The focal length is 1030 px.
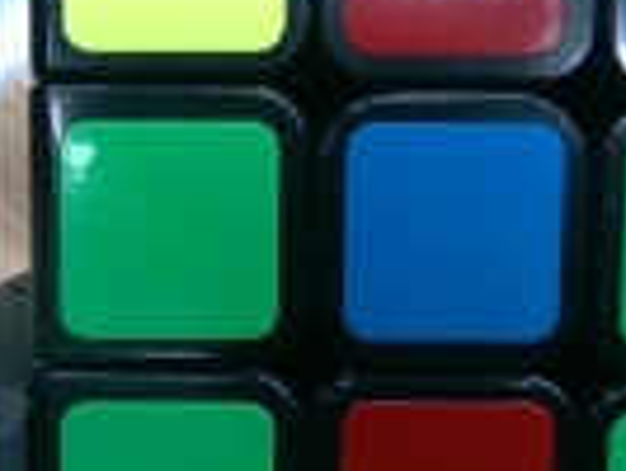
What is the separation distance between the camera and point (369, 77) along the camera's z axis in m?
0.07

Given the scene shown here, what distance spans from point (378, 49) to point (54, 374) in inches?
1.32

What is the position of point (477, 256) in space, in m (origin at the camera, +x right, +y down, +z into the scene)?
(0.012, 0.002, 0.074)

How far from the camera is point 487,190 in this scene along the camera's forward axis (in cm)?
7.3

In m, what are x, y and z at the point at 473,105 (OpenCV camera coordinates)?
(0.011, -0.009, 0.072)

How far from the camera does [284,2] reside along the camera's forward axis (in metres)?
0.07

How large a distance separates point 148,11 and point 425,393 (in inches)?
1.32

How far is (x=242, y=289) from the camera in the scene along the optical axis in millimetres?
75

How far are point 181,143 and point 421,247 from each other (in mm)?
19

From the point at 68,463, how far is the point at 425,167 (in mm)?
34

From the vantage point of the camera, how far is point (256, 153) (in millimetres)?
73

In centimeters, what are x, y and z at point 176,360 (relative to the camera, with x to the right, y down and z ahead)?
(-1.0, 0.9, 7.6)

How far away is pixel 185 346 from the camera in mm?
76

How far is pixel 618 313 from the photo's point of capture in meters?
0.07

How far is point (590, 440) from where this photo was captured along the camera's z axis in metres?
0.07

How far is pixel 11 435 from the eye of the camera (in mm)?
72
